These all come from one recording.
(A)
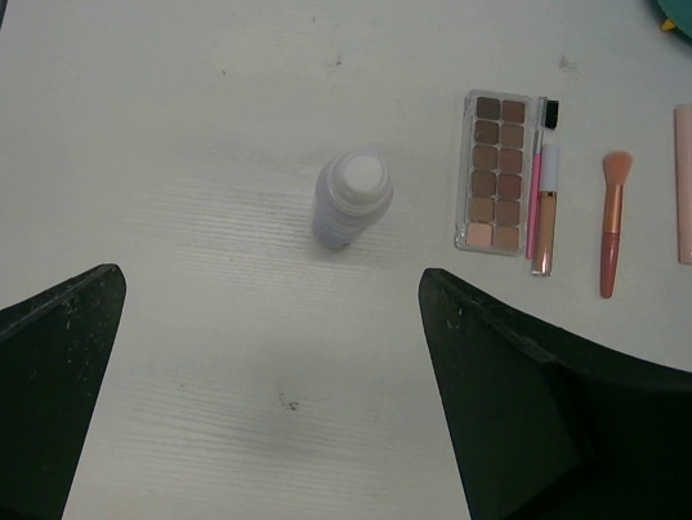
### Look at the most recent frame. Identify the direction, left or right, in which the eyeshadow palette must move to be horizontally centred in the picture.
left

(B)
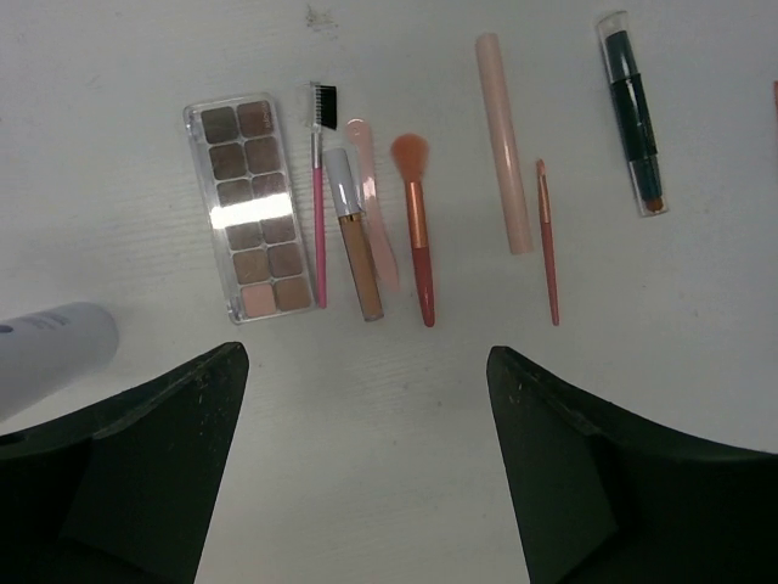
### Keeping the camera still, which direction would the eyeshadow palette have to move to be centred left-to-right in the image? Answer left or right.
right

